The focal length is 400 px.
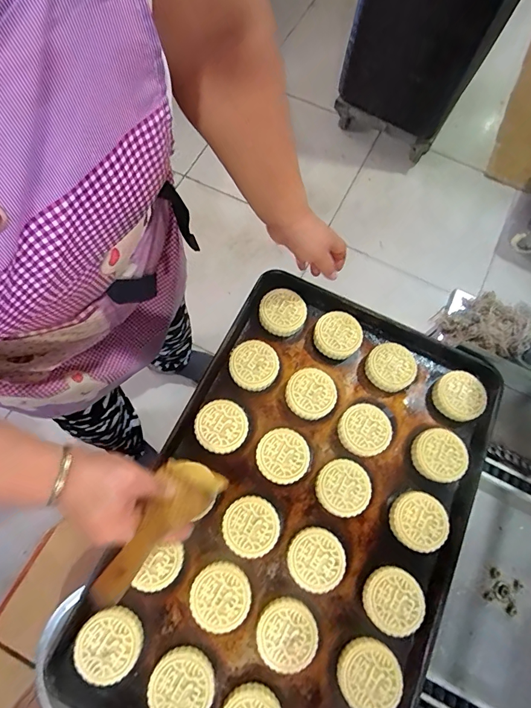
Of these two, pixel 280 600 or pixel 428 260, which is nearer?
pixel 280 600

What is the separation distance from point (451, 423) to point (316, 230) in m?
0.344

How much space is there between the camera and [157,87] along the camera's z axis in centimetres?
23.9

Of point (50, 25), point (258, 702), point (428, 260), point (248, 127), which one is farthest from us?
point (428, 260)

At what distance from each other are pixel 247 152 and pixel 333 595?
1.782ft

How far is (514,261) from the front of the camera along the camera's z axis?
149.1 centimetres

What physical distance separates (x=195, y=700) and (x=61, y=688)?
0.484 feet

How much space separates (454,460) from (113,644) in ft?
1.567

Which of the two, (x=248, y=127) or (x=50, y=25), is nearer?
(x=50, y=25)

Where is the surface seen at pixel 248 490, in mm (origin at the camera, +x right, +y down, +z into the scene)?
(-22, 184, 541)

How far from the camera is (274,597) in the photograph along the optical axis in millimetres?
502

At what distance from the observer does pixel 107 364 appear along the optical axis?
0.640 metres

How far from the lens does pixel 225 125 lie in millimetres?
407

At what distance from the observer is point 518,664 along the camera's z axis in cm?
52.2

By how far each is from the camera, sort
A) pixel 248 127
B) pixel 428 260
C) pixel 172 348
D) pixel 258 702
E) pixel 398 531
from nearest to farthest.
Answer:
pixel 248 127, pixel 258 702, pixel 398 531, pixel 172 348, pixel 428 260

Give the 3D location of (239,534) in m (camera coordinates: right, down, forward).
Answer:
(-0.033, 0.227, 0.503)

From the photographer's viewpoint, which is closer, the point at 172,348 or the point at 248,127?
the point at 248,127

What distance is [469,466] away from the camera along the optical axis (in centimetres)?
55.1

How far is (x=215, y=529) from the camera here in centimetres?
52.4

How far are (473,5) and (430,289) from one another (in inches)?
30.23

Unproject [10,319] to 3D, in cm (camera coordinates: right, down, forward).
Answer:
(-18.8, -2.6, 29.5)

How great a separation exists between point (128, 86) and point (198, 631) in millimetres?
554

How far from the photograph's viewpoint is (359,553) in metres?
0.526
